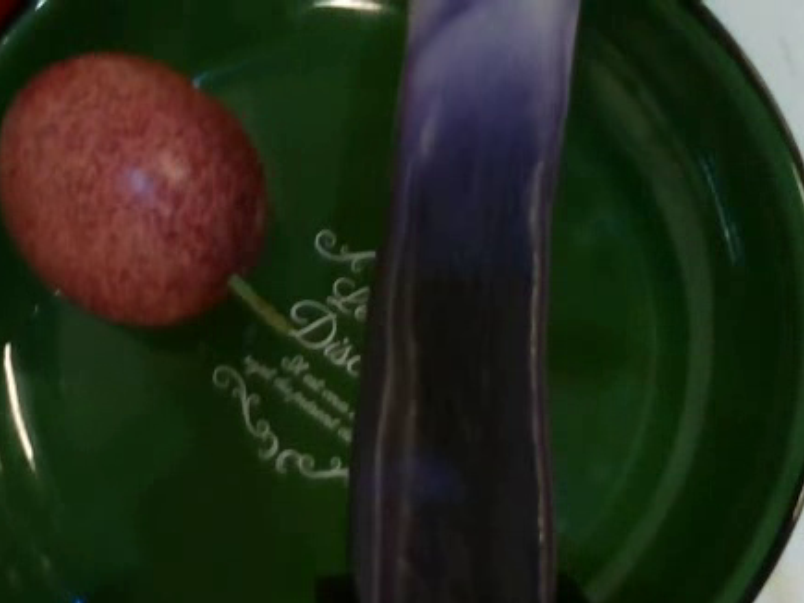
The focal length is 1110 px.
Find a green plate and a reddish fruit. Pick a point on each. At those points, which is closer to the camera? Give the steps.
Green plate: at (23, 537), depth ≈ 30.1 cm
Reddish fruit: at (134, 191), depth ≈ 25.1 cm
Depths: 25.1 < 30.1
Closer: reddish fruit
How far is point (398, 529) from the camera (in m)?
0.16
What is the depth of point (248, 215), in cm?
26.1
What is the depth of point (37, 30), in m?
0.28
